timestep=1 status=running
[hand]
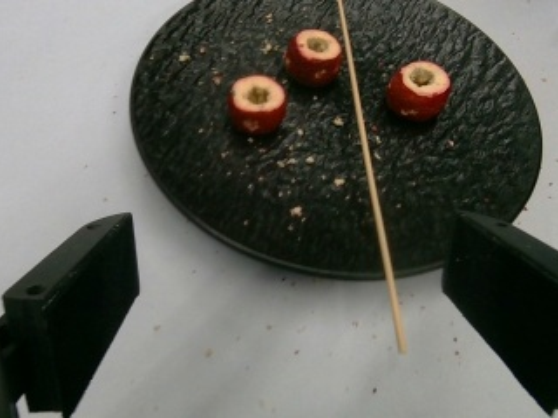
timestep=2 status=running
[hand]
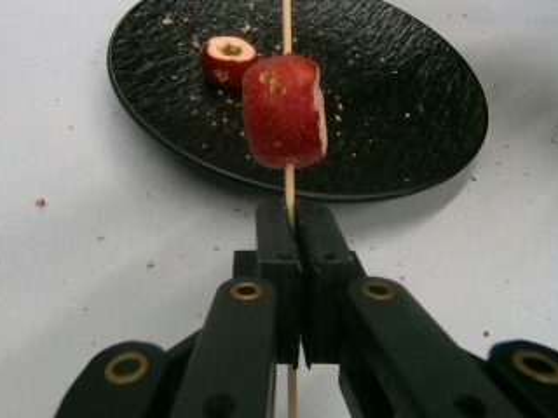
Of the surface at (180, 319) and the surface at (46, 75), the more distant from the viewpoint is the surface at (46, 75).
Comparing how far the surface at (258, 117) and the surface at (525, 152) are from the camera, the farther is the surface at (525, 152).
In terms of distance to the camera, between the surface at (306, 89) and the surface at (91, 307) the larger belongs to the surface at (91, 307).
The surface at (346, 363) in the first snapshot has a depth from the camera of 155 millimetres.
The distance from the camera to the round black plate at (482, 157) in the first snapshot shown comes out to 193 millimetres.
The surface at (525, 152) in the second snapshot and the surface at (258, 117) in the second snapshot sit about 209 millimetres from each other.
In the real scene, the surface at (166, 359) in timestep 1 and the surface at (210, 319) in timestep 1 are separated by 23 millimetres, point to point.
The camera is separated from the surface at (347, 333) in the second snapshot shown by 74 millimetres.
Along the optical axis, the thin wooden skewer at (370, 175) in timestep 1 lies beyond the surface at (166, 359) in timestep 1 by 37 millimetres.
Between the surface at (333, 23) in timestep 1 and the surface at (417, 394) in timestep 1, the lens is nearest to the surface at (417, 394) in timestep 1.
